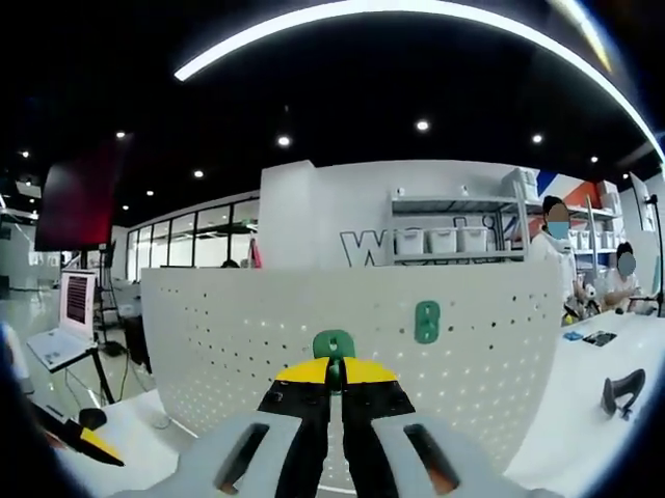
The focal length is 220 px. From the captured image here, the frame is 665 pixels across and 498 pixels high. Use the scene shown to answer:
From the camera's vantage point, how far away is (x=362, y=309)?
0.706 feet

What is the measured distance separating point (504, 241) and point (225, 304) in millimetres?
3014

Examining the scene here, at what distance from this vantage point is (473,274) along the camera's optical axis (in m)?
0.190

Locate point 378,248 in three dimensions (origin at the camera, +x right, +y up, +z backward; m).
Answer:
(0.513, 0.101, -2.608)

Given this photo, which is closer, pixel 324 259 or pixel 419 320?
pixel 419 320

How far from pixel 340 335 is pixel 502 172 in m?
3.401

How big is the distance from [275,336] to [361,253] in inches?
96.26

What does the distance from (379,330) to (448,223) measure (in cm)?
265.3

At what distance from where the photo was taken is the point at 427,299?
7.89 inches

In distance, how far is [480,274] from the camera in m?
0.188

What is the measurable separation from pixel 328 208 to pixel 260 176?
1.477m

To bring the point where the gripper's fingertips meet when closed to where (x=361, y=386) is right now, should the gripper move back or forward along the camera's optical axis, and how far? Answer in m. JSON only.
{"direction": "back", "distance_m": 0.050}

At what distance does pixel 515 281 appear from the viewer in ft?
0.580

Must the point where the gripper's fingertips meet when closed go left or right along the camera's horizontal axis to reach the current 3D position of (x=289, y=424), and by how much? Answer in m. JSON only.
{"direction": "left", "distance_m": 0.025}

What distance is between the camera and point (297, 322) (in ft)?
0.758

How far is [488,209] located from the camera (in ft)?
7.095

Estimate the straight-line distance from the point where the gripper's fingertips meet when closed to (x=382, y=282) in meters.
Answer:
0.096

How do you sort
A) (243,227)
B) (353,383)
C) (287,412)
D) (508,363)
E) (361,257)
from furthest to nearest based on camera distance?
(243,227), (361,257), (508,363), (353,383), (287,412)

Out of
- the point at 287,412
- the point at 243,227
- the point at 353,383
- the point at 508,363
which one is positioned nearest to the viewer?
the point at 287,412

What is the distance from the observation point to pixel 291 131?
2582mm

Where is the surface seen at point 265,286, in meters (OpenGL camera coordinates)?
(-0.081, -0.035, -0.243)

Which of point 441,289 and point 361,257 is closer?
point 441,289

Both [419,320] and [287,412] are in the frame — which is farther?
[419,320]

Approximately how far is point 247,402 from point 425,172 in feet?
9.624

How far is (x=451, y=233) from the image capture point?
1888 mm

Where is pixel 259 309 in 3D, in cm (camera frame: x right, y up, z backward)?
(-9.1, -6.3, -24.4)

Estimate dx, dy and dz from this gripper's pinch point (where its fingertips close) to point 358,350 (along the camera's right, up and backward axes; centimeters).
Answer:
(1.2, -4.2, -8.5)
